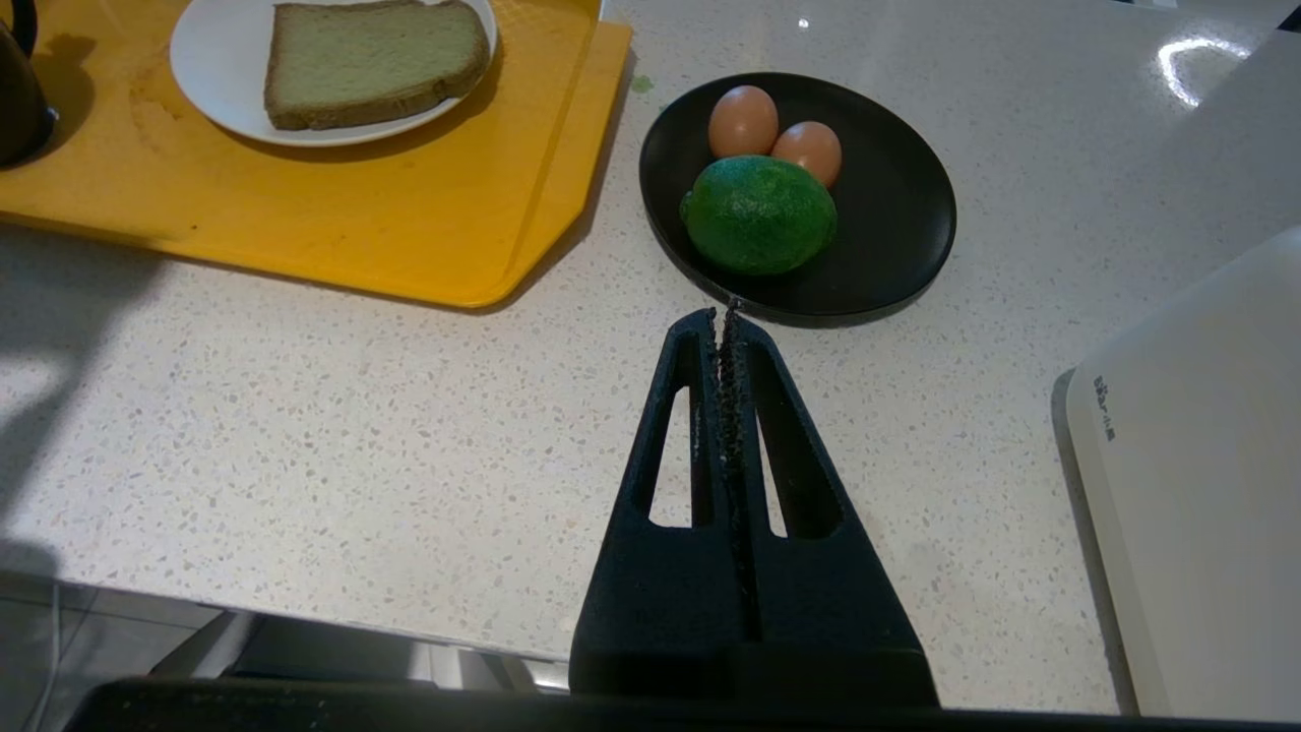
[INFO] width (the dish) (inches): 8
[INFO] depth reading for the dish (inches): 17
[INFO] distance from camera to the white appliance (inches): 11
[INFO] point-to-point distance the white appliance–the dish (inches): 9
